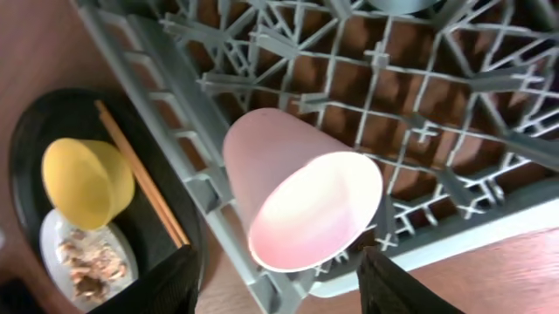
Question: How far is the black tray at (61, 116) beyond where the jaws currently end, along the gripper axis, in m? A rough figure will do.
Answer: 0.31 m

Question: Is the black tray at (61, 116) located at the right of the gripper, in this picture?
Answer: no

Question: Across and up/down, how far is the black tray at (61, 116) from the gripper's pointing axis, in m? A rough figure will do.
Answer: 0.31 m left, then 0.04 m down

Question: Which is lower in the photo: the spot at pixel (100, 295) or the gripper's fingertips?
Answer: the spot at pixel (100, 295)

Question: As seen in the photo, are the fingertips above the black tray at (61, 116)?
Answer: no

